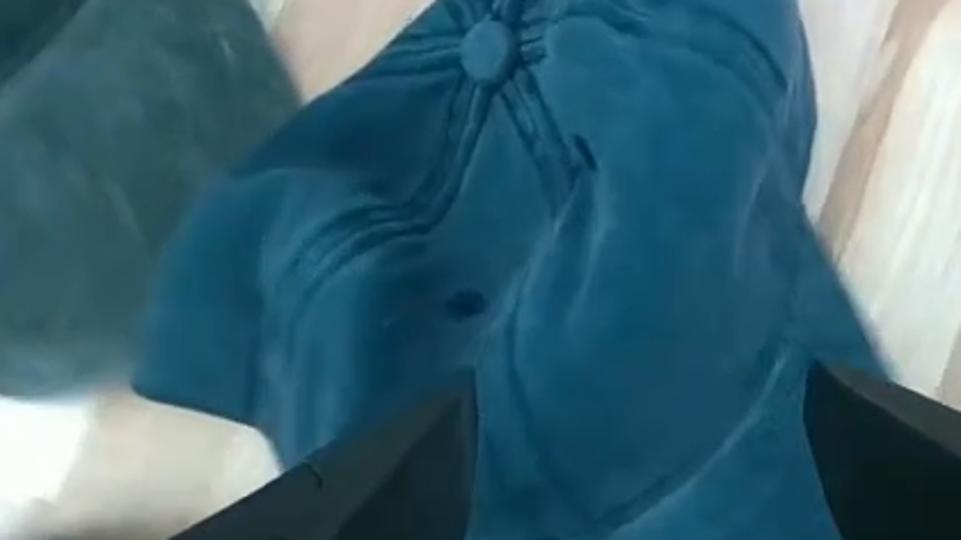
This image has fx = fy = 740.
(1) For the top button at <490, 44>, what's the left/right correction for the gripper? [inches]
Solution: 1.2 in left.
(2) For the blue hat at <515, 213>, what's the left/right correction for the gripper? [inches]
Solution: 0.9 in left.
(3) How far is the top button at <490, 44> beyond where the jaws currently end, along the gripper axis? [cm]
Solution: Approximately 11.1 cm.
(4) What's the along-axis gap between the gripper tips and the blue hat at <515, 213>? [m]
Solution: Approximately 0.096 m.
